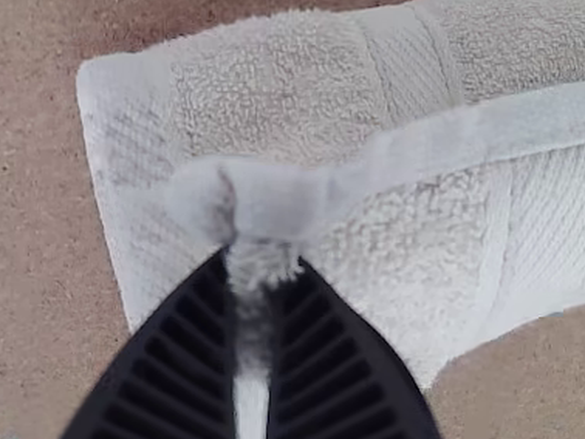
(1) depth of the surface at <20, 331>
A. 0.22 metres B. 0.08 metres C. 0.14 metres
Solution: A. 0.22 metres
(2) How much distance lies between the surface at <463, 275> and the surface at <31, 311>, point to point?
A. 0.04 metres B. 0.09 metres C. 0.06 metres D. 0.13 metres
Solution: D. 0.13 metres
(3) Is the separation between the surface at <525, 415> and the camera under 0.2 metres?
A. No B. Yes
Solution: A. No
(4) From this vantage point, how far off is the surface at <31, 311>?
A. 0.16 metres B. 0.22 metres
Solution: B. 0.22 metres
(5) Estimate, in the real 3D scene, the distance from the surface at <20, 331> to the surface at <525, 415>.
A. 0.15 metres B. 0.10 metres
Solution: A. 0.15 metres
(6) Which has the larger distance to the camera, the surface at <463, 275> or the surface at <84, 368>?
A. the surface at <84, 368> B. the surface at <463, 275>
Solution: A. the surface at <84, 368>
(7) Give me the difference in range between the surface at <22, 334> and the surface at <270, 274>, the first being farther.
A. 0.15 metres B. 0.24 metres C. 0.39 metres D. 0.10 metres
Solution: D. 0.10 metres
